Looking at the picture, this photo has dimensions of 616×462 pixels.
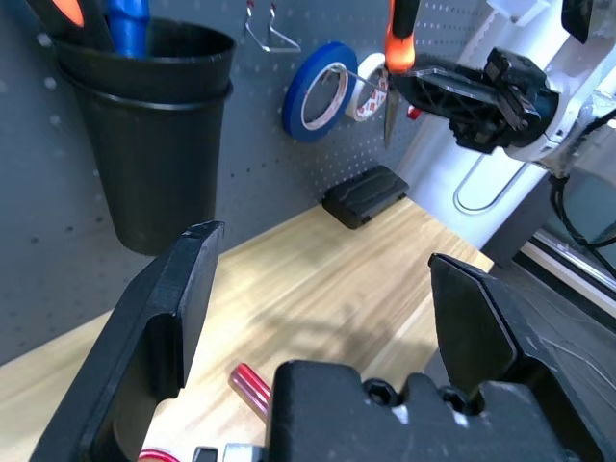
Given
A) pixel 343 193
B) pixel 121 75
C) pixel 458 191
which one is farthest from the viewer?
pixel 458 191

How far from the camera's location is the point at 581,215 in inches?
66.81

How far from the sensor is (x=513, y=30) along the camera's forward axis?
78.7 centimetres

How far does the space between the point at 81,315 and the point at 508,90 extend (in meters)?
0.415

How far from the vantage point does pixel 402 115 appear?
712 mm

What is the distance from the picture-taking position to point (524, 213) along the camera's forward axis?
1.624 m

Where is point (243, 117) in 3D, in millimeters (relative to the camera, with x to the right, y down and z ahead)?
(-61, -115, 371)

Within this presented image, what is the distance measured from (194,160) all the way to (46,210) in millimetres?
141

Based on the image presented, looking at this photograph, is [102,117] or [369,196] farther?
[369,196]

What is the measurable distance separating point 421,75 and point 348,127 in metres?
0.297

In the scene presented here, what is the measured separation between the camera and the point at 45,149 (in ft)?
0.794

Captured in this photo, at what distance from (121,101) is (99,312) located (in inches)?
10.99

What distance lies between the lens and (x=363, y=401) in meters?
0.061

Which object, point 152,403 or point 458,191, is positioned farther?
point 458,191

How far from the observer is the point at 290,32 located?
35.1cm

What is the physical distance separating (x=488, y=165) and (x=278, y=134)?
727 millimetres

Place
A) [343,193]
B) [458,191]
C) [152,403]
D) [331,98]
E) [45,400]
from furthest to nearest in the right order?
1. [458,191]
2. [343,193]
3. [331,98]
4. [45,400]
5. [152,403]

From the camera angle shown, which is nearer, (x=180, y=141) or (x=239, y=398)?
(x=180, y=141)

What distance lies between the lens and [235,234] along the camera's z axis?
1.641ft

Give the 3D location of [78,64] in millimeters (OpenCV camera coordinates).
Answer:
(-98, -74, 162)

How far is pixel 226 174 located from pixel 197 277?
12.77 inches

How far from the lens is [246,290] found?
1.634ft

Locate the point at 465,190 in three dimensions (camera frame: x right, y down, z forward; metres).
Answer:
(0.439, -0.122, 1.024)
